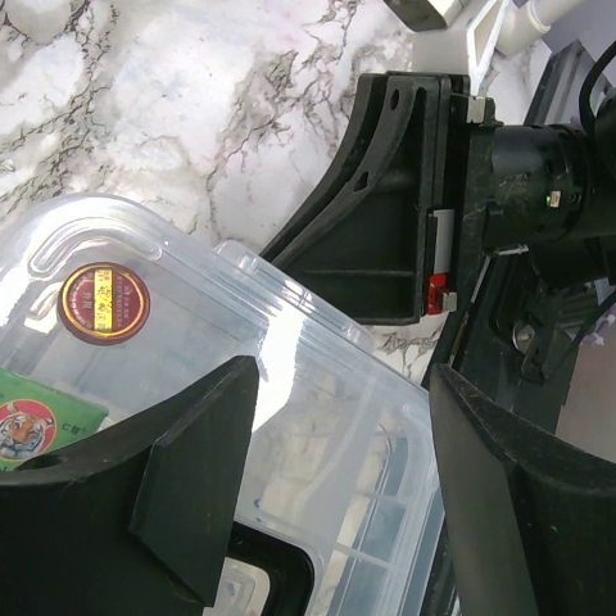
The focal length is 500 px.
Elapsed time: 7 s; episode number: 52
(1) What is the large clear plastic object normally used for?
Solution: It is normally used for storing things and keeping them together.
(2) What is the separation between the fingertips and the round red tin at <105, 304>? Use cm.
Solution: 6.9 cm.
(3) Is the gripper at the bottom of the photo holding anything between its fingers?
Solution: No, its fingers are open and nothing is gripped between them.
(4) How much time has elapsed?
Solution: The elapsed time is 7 seconds.
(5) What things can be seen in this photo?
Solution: Clear plastic box, round red tin, green tiger packet, black robot parts, marbled surface.
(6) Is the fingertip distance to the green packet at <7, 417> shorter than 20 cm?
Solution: Yes.
